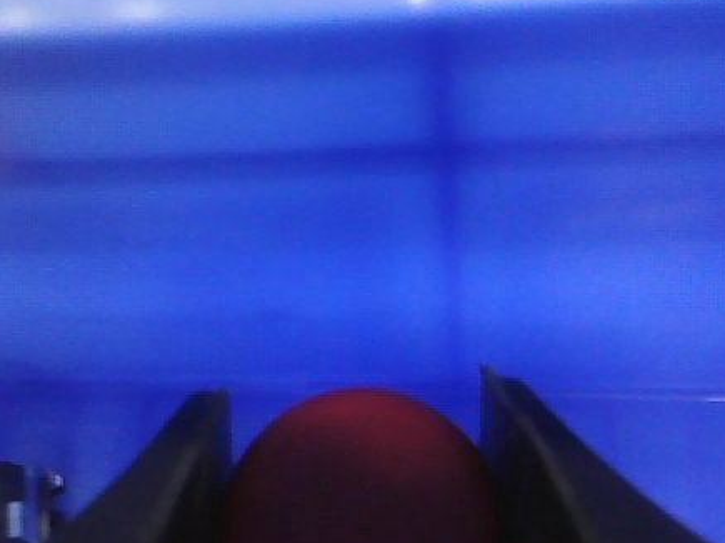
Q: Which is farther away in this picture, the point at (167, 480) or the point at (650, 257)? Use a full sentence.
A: Depth comparison of the point at (167, 480) and the point at (650, 257): the farther is the point at (650, 257).
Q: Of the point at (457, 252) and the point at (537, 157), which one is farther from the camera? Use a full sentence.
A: Out of the point at (537, 157) and the point at (457, 252), the one further from the camera is the point at (457, 252).
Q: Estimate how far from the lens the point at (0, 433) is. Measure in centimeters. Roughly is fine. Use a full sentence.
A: The point at (0, 433) lies at roughly 23 centimetres from the camera.
